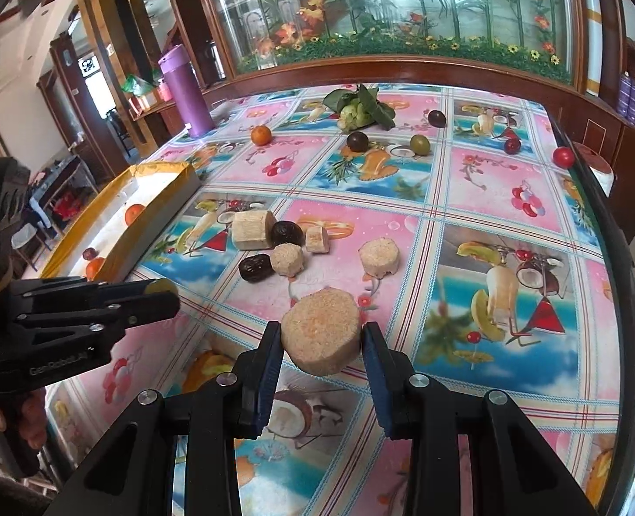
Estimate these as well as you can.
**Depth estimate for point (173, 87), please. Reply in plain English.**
The depth is 42.3 cm.

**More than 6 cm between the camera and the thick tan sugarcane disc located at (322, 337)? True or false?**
true

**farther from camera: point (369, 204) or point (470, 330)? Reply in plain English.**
Point (369, 204) is deeper.

